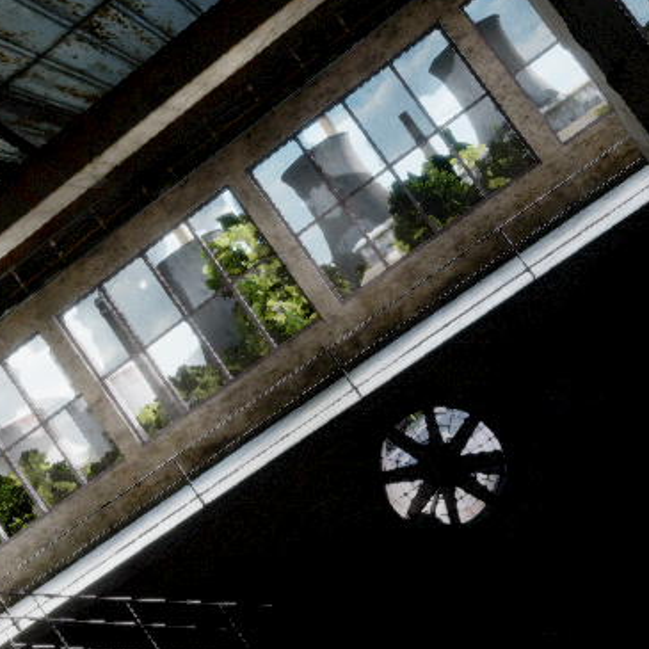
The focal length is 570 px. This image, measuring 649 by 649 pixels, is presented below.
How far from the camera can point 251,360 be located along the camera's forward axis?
88.7 feet

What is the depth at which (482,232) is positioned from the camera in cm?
827

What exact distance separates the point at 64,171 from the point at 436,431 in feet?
20.4

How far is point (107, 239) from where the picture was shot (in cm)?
950

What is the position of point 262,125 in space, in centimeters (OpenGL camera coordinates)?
(-96, 313, -866)

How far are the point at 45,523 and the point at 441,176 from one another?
17.3 m

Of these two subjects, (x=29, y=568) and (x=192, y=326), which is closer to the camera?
(x=192, y=326)

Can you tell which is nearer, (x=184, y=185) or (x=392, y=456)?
(x=184, y=185)

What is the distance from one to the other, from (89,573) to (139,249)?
4604 mm

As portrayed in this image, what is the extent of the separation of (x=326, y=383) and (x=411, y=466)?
1859 mm

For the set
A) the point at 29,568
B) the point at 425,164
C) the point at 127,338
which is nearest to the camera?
the point at 29,568

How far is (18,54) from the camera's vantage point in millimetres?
6532

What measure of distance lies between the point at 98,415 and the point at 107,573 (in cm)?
317

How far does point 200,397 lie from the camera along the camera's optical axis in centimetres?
7314

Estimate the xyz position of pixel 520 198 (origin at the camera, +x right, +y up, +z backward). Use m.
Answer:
(2.92, 1.88, -8.07)

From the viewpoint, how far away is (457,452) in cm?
892

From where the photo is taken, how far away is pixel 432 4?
307 inches

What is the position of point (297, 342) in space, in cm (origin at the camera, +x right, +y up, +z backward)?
(-39, -24, -917)

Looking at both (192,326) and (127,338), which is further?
(127,338)

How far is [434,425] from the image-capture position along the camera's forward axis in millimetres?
8860

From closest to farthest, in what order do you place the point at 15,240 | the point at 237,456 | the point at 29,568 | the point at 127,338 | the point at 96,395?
the point at 15,240
the point at 237,456
the point at 96,395
the point at 29,568
the point at 127,338

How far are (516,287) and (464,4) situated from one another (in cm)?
463

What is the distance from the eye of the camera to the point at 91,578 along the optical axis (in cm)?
791
